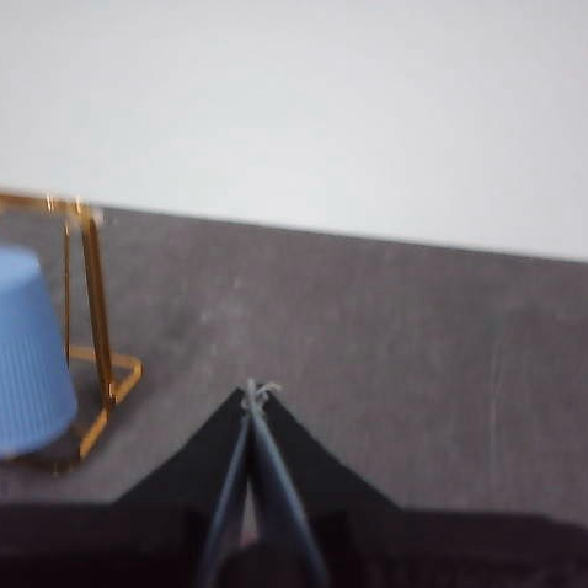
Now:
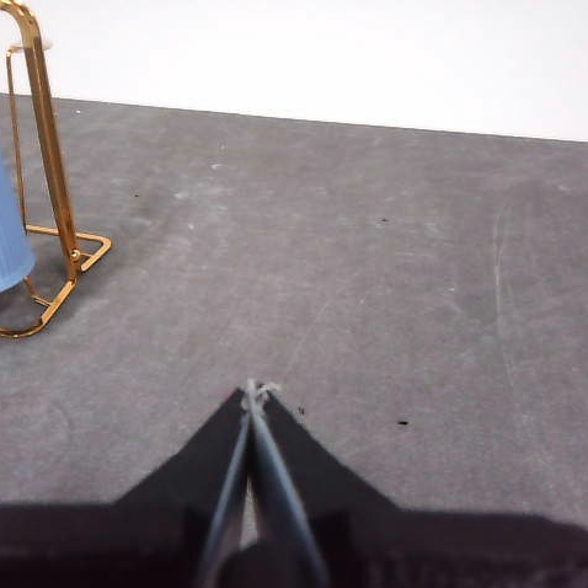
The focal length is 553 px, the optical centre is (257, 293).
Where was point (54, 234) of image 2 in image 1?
[92, 362]
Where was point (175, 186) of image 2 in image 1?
[201, 306]
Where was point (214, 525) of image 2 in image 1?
on the gripper
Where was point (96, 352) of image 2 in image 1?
hidden
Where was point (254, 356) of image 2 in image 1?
hidden
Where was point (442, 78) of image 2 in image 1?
[448, 200]
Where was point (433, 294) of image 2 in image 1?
[432, 434]
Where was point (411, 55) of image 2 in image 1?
[419, 180]
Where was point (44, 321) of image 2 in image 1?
[82, 456]
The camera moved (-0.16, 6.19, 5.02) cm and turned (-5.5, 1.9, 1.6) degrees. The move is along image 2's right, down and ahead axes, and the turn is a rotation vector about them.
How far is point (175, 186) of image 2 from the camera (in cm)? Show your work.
Same point in image 1: (201, 306)
Lens distortion: small
With the camera's turn undone = (201, 306) rotated by (5.5, -1.9, -1.6) degrees = (182, 255)
Disparity in y = 255 - 186 = 69 px
Pixels from centre = 255 - 293 = -38 px
Depth = (focal length * move down - pixels from centre * move ahead) / disparity = (553 * 6.19 - (-38) * 5.02) / 69 = (3423.07 - (-190.76)) / 69 = 3613.83 / 69 = 52.4 cm
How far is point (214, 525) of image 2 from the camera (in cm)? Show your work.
Same point in image 1: it moves with the camera, so can't triangulate
Estimated depth: about 7.9 cm
